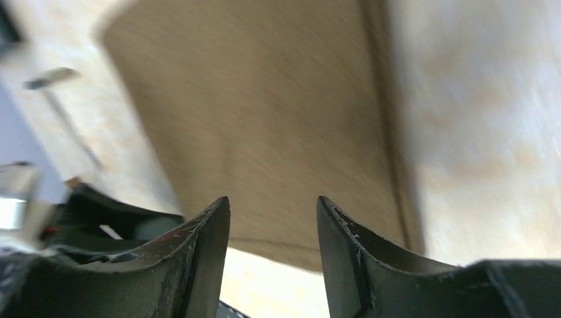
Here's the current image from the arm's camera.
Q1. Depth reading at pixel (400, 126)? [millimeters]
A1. 143 millimeters

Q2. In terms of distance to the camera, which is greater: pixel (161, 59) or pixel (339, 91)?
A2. pixel (161, 59)

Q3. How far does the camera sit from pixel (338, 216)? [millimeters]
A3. 110 millimeters

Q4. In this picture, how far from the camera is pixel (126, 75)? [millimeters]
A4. 278 millimeters

